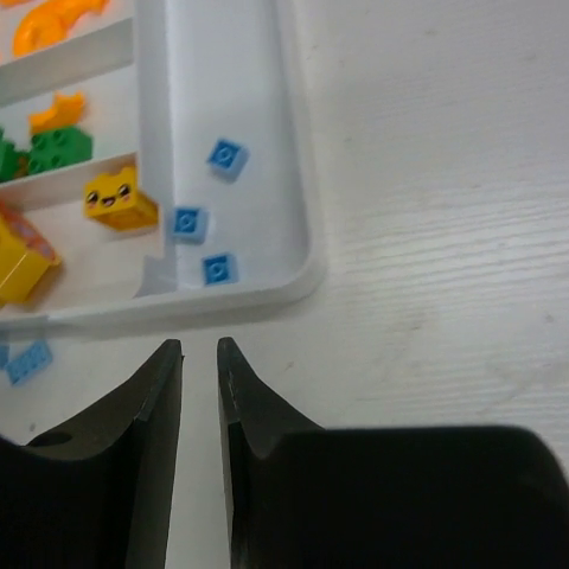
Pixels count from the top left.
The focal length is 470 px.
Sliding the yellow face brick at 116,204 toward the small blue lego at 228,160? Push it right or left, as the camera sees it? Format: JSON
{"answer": "right"}
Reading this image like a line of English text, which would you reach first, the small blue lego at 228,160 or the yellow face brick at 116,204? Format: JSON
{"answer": "the yellow face brick"}
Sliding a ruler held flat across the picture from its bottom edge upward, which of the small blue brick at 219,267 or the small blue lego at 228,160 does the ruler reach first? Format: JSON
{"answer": "the small blue brick"}
